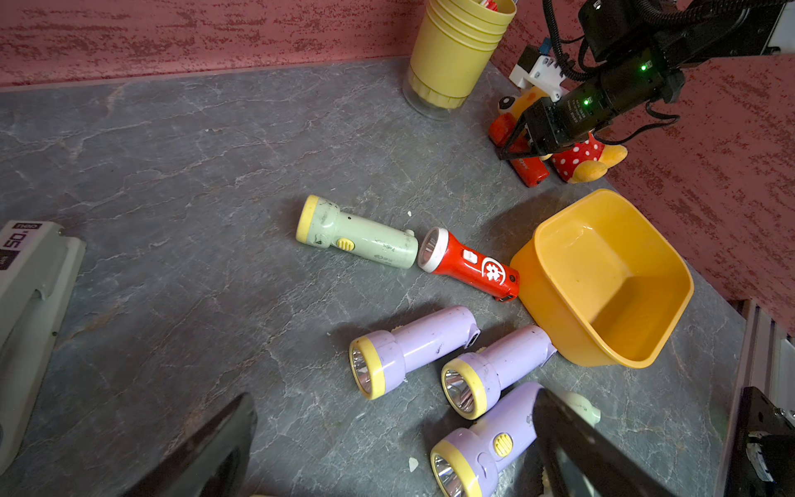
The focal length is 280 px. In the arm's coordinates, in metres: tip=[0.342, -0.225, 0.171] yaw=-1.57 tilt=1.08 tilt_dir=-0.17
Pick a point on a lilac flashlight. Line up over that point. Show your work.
Lilac flashlight: at (385, 354)
Where the gripper would land: (334, 426)
Offset right in the picture ≈ 0.028 m
Offset up in the picture ≈ 0.044 m
Picture right, in the arm's axes = (cos(yaw), sin(yaw)) = (cos(-1.57), sin(-1.57)) = (0.001, -1.000)
Picture up, in the arm's axes = (-sin(yaw), cos(yaw)) = (1.000, 0.001)
Move = offset right · picture right + offset up · picture up = 0.028 · (0.001, -1.000) + 0.044 · (1.000, 0.001) = (0.044, -0.028) m
Target = tip + move = (0.342, -0.225) + (0.044, -0.028) = (0.386, -0.253) m
Length of the move = √(0.044² + (-0.028)²) = 0.052 m
Already lined up (within 0.02 m)? 0.052 ≥ 0.02, so no
